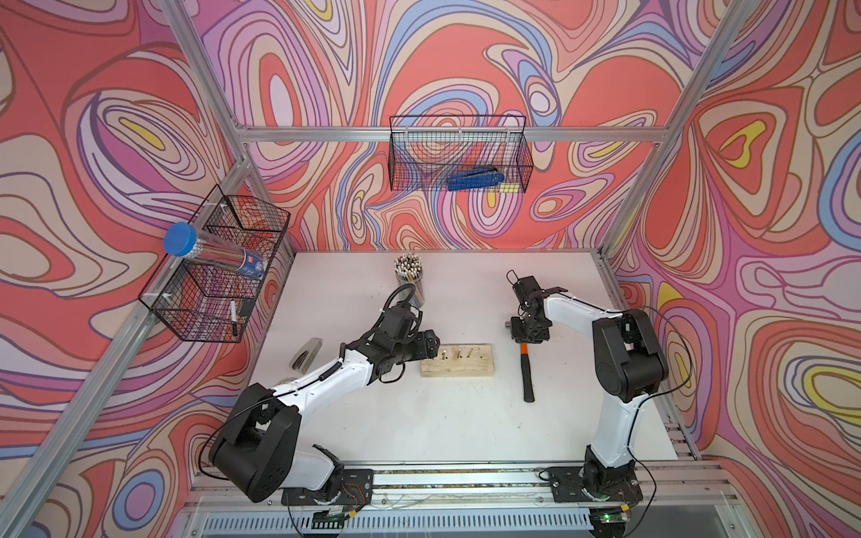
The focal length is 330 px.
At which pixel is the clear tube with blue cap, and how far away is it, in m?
(184, 239), 0.626 m
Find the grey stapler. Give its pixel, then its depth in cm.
(303, 357), 92.6 cm
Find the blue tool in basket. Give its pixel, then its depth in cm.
(490, 176), 87.9 cm
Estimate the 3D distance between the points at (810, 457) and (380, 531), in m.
0.822
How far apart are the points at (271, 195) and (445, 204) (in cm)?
56.7
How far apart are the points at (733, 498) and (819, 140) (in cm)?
75.2
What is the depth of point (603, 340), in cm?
53.8
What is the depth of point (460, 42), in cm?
77.7
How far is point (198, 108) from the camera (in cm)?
78.8
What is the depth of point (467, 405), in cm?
88.2
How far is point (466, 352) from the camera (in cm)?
91.9
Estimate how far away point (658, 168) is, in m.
0.977
